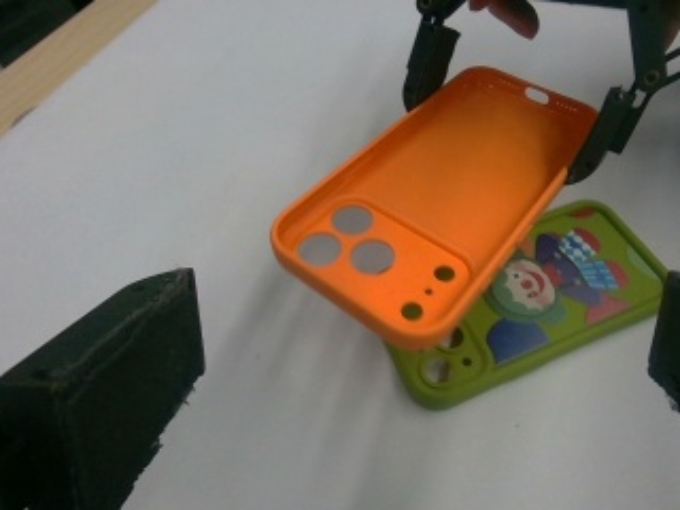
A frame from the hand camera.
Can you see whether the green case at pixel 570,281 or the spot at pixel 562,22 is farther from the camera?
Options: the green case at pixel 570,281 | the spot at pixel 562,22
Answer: the spot at pixel 562,22
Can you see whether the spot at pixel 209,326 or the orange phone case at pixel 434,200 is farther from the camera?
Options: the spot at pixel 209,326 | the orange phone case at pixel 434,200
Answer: the spot at pixel 209,326
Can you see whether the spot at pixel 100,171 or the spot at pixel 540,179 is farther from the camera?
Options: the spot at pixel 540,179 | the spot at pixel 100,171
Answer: the spot at pixel 100,171
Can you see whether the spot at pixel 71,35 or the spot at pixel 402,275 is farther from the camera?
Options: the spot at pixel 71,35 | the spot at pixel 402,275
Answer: the spot at pixel 71,35
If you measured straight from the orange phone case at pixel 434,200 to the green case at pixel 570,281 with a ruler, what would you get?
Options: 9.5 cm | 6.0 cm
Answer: 9.5 cm
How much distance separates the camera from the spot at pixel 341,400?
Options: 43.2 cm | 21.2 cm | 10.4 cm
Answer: 21.2 cm
